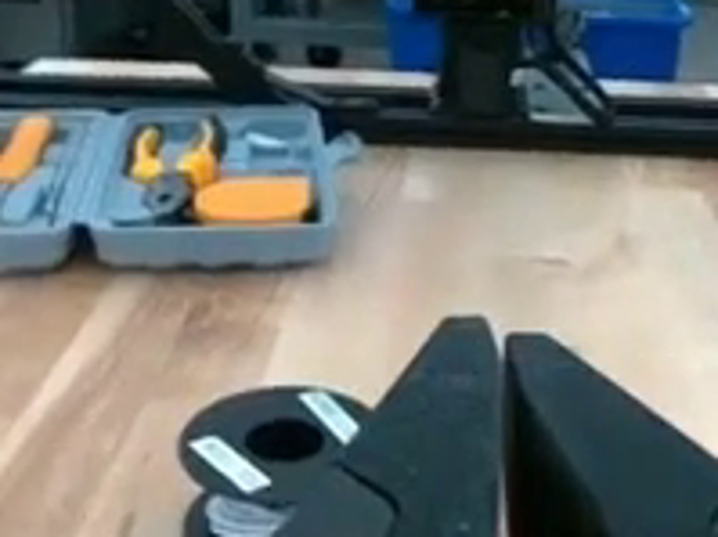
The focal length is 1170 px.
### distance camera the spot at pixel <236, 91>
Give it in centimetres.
74.5 centimetres

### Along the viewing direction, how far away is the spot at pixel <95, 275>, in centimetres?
56.6 centimetres

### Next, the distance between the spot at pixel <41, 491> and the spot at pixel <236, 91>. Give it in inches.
15.1 inches

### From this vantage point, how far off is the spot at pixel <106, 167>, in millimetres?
636 millimetres

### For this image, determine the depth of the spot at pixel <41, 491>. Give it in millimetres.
413 millimetres

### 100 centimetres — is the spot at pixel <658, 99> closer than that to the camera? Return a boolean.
True

